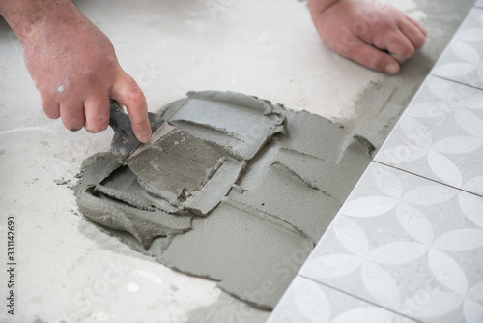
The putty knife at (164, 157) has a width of 8.6 centimetres.
